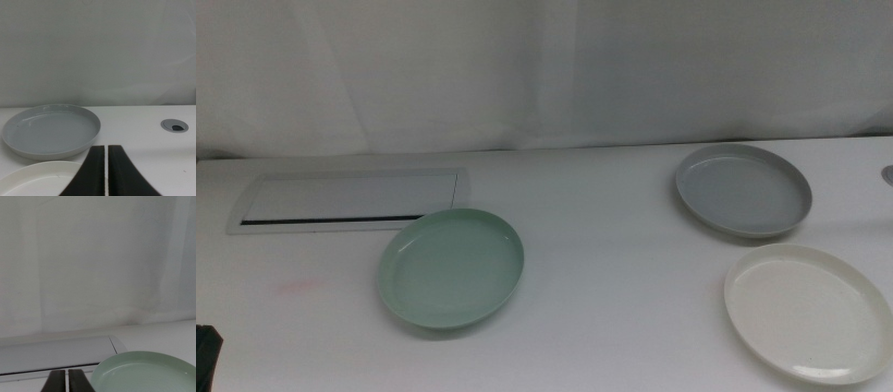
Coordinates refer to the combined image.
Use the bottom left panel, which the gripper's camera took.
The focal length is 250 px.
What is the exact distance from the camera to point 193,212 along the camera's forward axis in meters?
0.546

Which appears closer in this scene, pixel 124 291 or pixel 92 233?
pixel 92 233

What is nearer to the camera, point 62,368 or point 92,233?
point 62,368

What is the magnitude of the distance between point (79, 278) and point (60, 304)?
7.6 cm

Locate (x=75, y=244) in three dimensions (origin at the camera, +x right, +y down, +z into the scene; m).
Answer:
(-0.047, -0.104, 0.516)

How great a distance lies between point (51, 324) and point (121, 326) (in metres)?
0.172

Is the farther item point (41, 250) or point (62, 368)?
point (41, 250)

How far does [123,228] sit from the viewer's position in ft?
1.729

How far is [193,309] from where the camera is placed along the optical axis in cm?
64.5

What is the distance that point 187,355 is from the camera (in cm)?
50.1

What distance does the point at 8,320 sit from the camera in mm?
553

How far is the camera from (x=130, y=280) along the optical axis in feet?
1.895

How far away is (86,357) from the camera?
48.9 cm

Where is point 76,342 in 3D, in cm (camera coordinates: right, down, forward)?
(-4.7, 10.7, 53.9)

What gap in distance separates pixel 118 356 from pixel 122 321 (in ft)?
0.551

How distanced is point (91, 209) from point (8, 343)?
1.125ft

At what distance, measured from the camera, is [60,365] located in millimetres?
464
